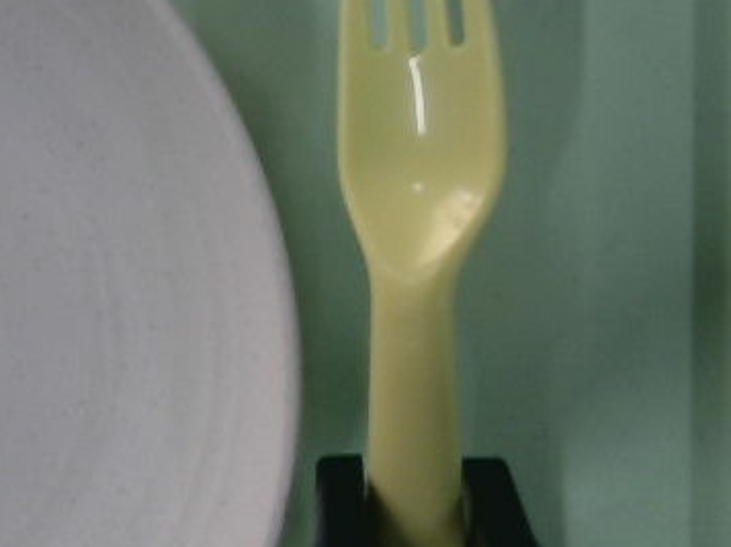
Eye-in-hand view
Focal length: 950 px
Judging by eye, the plate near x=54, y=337 is 17.5 cm from the camera.
Laterally, the plate lies away from the gripper tips by 6.5 cm left.
For the fingers to point right at the plate, the wrist-cam view says move up.
